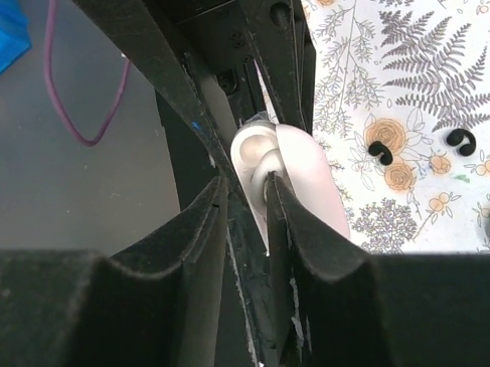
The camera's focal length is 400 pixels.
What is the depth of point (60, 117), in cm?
56.7
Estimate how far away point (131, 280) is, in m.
0.043
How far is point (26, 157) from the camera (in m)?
0.580
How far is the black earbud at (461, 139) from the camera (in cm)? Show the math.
Physical span ~ 2.6 cm
Opposite edges: (452, 132), (474, 150)
Span in the image = sqrt((474 - 452)**2 + (150 - 132)**2) = 28 px
Distance = focal length * physical span / span in the image = 400 * 2.6 / 28 = 37.1 cm
